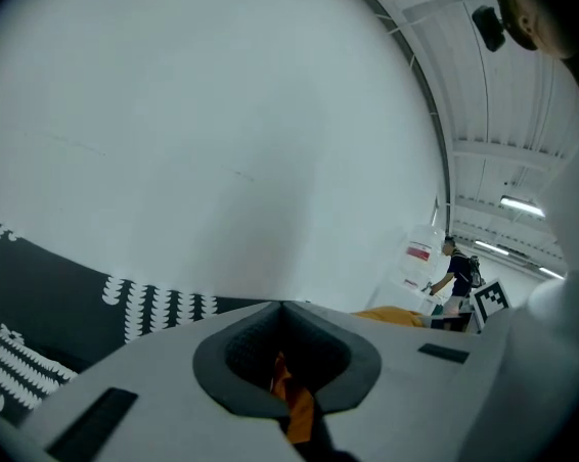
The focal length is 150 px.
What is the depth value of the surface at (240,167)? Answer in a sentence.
The distance from the camera to the surface at (240,167) is 38.3 centimeters.
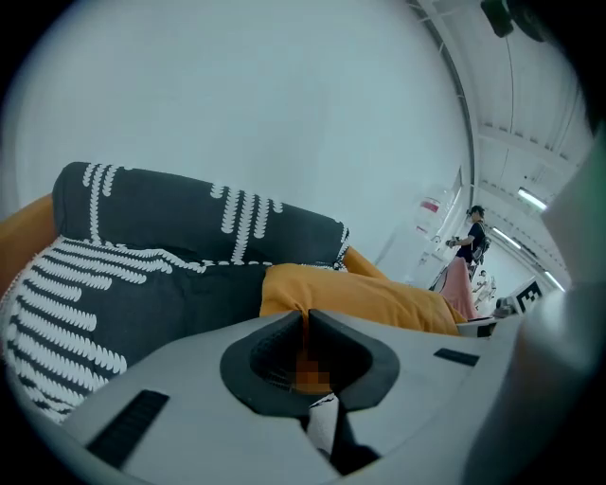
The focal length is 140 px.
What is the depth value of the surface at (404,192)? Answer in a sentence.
The distance from the camera to the surface at (404,192) is 106.8 centimeters.
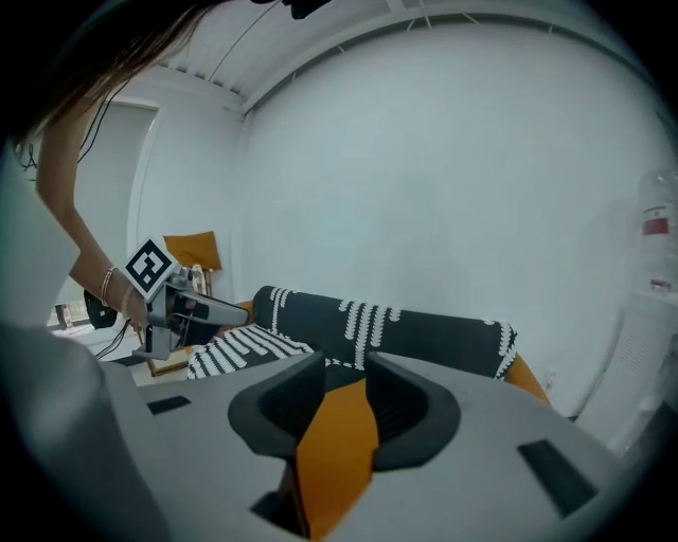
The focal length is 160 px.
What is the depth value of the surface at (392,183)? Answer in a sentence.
The distance from the camera to the surface at (392,183) is 67.8 centimeters.
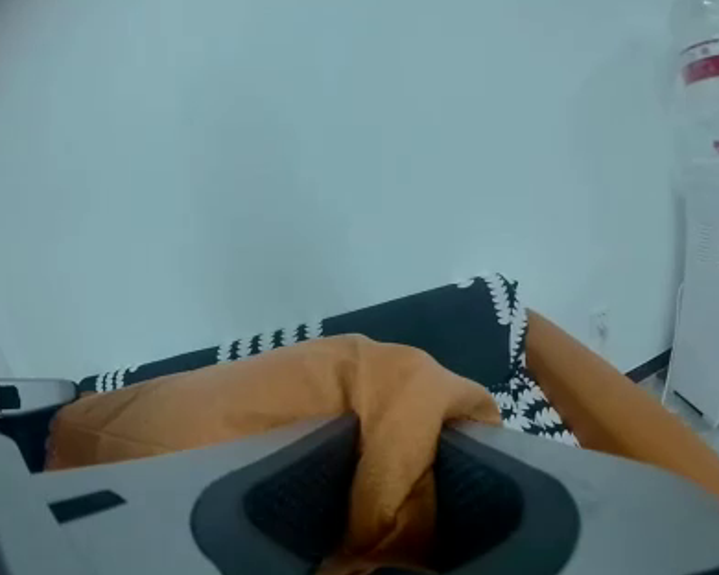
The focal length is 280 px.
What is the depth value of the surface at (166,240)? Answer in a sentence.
The distance from the camera to the surface at (166,240) is 67.5 centimeters.
